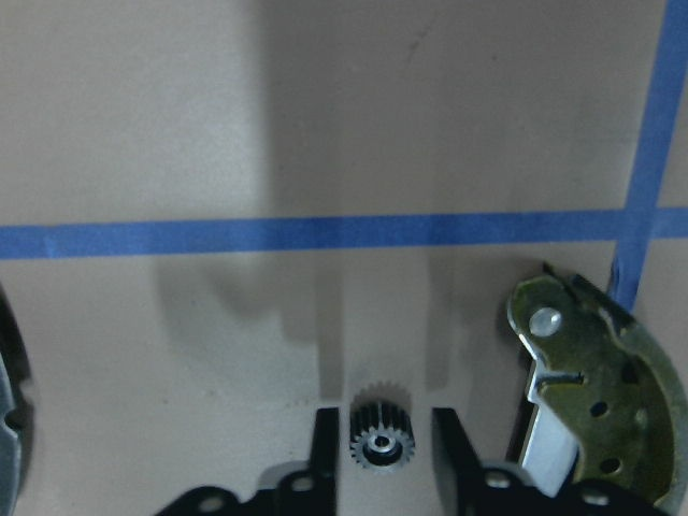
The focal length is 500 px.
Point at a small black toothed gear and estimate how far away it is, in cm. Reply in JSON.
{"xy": [381, 445], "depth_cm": 16.9}
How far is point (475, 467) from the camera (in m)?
0.120
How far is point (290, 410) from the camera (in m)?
0.168
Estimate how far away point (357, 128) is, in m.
0.133
